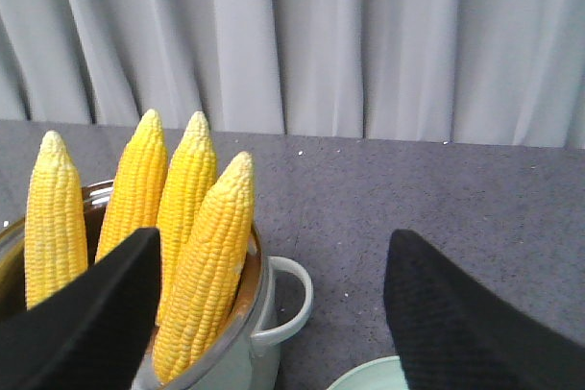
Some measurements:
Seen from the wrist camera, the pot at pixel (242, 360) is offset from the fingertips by 2 centimetres left.
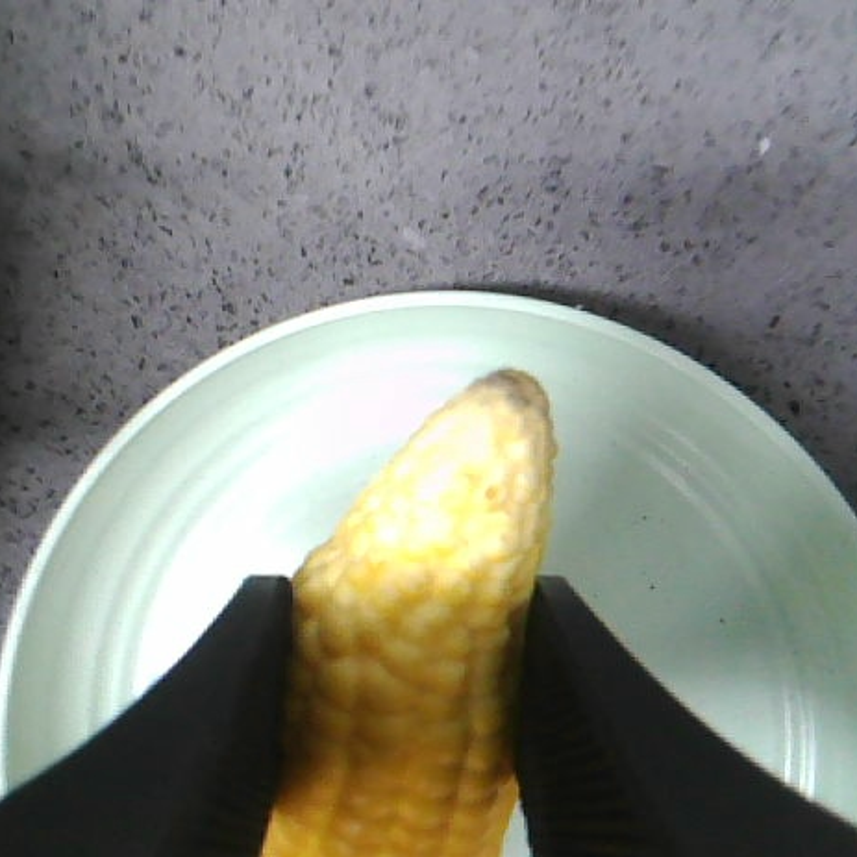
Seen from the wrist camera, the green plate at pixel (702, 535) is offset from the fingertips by 6 centimetres right.
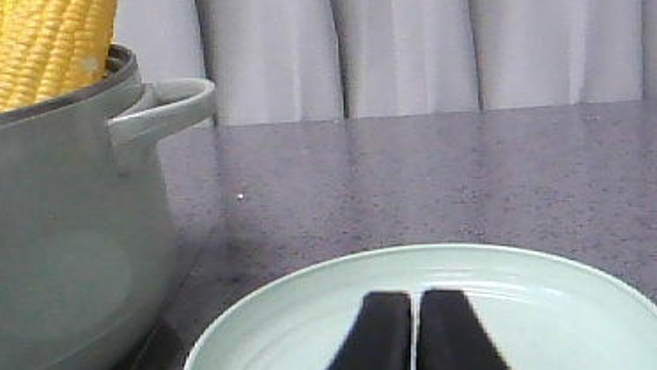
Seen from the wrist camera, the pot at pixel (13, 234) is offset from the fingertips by 15 centimetres left.
